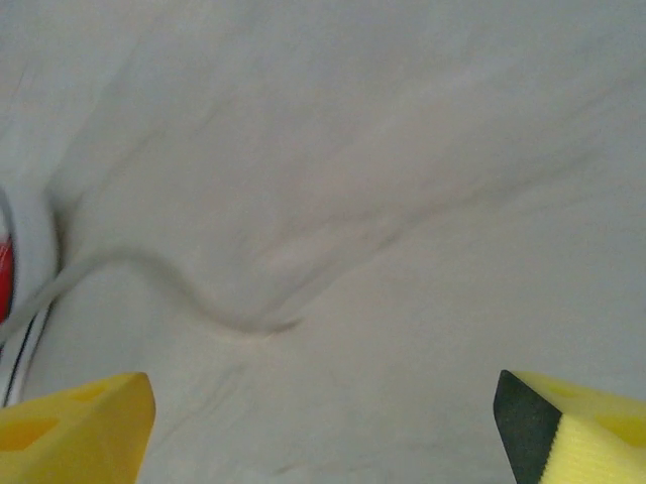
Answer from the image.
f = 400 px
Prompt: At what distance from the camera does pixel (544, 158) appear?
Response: 18.3 centimetres

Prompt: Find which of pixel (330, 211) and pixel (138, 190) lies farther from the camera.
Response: pixel (138, 190)

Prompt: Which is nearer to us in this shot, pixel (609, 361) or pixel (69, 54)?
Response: pixel (609, 361)

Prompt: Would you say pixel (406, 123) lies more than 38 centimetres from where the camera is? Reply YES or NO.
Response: NO

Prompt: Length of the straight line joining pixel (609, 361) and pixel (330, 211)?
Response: 14.1 centimetres

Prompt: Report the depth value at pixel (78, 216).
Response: 30.6 centimetres

